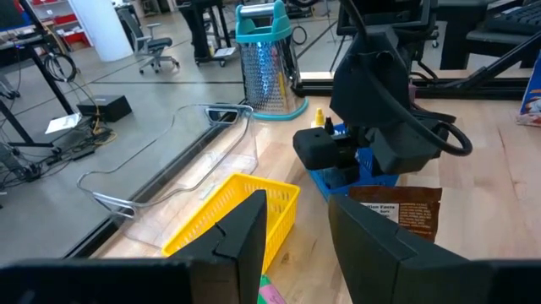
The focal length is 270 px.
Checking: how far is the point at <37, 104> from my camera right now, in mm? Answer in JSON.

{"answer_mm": 3554}

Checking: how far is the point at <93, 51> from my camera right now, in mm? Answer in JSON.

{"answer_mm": 5229}

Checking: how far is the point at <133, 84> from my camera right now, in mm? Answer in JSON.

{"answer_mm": 3861}

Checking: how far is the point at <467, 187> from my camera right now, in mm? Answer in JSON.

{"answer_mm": 384}

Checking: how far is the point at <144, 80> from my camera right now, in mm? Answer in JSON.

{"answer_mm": 3935}

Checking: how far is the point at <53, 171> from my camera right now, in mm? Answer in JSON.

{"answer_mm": 2302}

